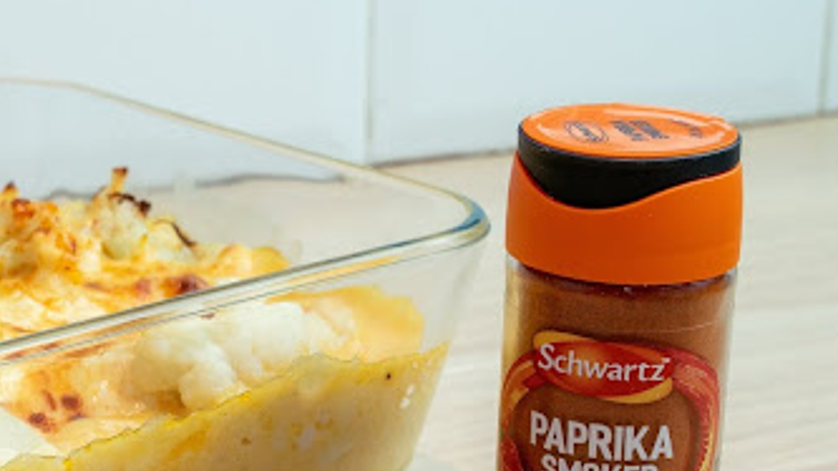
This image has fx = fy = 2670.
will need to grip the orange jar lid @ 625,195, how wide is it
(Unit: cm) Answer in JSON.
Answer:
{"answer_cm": 4.4}
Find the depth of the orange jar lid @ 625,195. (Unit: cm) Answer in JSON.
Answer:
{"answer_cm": 50.6}
